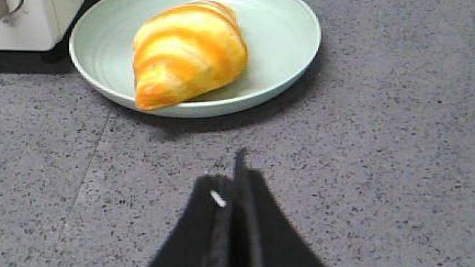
To be in line with the plate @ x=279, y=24, the fingertips should slide 0.04 m right.
The distance separating the bread from the fingertips is 0.24 m.
Ignoring sideways offset, the plate is ahead of the fingertips along the tool axis by 0.35 m.
